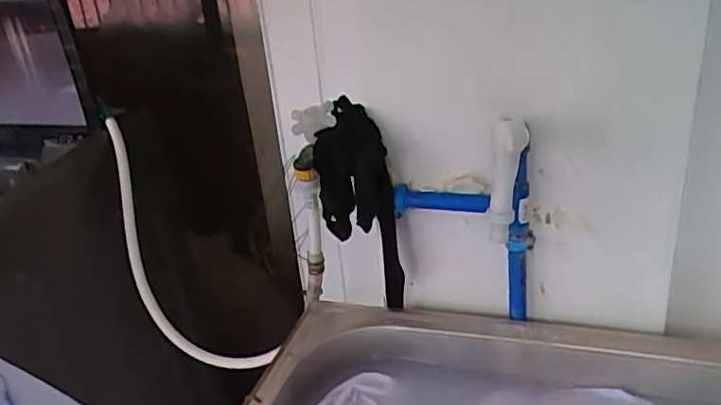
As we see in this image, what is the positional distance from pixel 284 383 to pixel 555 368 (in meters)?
0.306

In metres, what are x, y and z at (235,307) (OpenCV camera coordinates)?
(-0.275, 0.230, 1.326)

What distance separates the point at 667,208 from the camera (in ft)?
2.140

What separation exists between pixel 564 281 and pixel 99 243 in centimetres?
71.3

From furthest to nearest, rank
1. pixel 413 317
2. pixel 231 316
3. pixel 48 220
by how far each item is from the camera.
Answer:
pixel 231 316 > pixel 48 220 > pixel 413 317

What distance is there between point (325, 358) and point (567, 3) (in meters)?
0.463

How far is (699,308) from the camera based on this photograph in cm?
72.1

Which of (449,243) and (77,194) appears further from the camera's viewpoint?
(77,194)

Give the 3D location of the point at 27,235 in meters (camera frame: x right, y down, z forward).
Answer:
(-0.565, 0.055, 1.026)

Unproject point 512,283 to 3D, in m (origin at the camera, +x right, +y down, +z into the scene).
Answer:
(0.179, 0.095, 0.712)

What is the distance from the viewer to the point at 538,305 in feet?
2.336

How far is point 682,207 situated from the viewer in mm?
658

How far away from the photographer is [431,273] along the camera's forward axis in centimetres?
76.3

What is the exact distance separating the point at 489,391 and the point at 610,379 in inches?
5.16

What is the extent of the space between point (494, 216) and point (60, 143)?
75.1cm

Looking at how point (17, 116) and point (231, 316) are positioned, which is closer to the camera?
point (17, 116)

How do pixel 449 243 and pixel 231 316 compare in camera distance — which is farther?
pixel 231 316

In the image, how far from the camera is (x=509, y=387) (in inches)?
27.41

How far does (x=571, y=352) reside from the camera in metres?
0.670

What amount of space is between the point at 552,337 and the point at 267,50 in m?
0.553

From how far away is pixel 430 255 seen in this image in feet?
2.449

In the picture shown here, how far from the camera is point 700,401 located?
0.618 m

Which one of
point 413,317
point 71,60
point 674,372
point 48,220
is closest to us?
point 674,372
